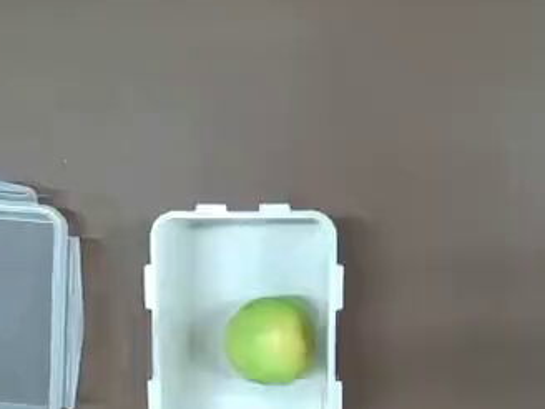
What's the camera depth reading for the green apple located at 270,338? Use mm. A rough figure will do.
About 550 millimeters
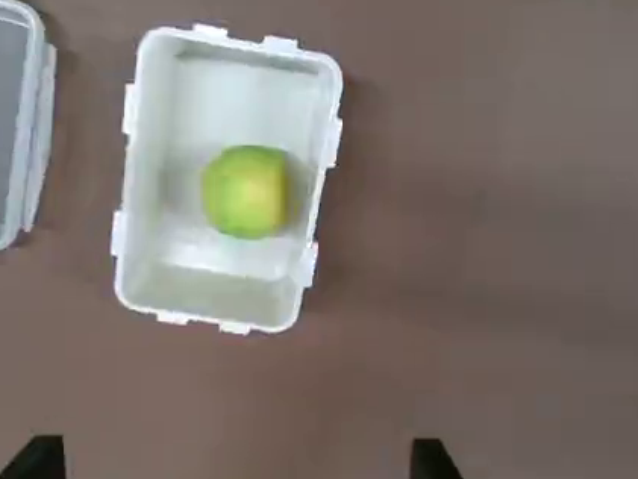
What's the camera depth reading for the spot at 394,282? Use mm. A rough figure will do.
About 586 millimeters
